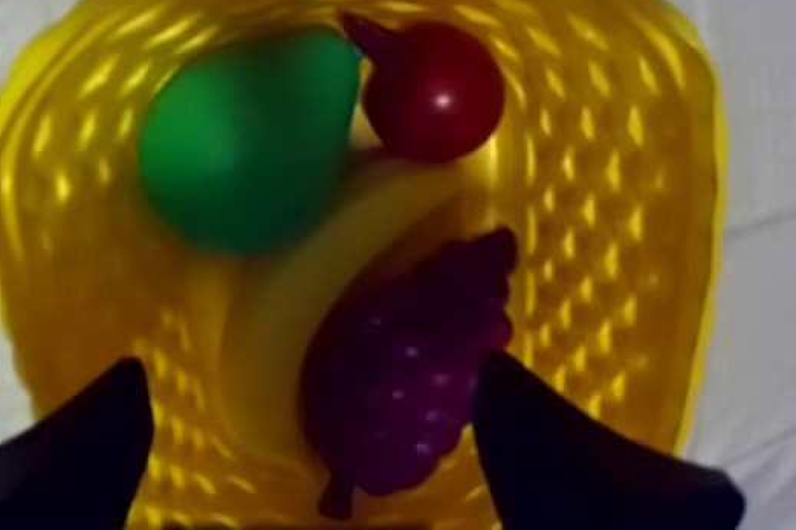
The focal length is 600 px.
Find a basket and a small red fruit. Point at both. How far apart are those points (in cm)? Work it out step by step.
Basket: pixel (602, 156), depth ≈ 17.6 cm
Small red fruit: pixel (434, 87), depth ≈ 17.4 cm
Difference in the image plane ≈ 5.9 cm
Depth difference = 17.6 − 17.4 = 0.2 cm
Distance = √(difference in the image plane² + depth difference²) = √(5.9² + 0.2²) = 5.9 cm
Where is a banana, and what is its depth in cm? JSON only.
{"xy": [396, 191], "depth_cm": 19.8}
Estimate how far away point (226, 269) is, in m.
0.213
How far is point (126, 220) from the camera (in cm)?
17.3
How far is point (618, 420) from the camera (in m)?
0.186
